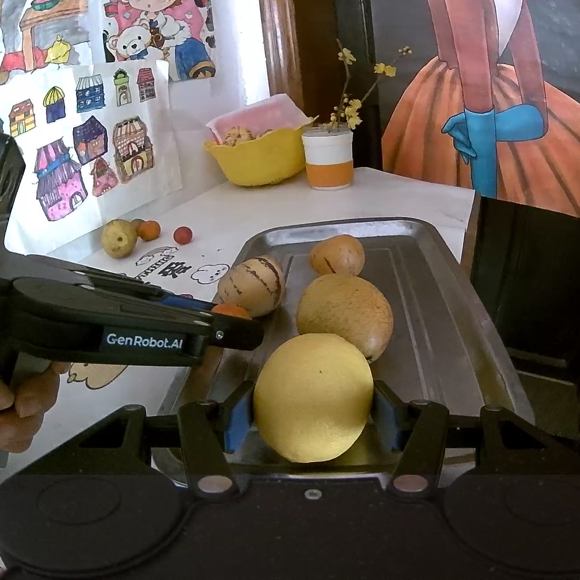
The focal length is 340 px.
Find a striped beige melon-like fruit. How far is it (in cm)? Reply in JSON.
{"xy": [254, 284], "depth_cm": 23.9}
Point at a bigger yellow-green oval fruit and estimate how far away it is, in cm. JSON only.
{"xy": [315, 385], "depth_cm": 11.5}
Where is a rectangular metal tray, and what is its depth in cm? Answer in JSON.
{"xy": [444, 353], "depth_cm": 20.5}
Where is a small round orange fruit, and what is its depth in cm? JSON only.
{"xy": [149, 230], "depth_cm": 43.2}
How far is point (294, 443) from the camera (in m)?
0.113
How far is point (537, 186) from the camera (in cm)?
63.7
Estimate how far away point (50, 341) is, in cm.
8.6
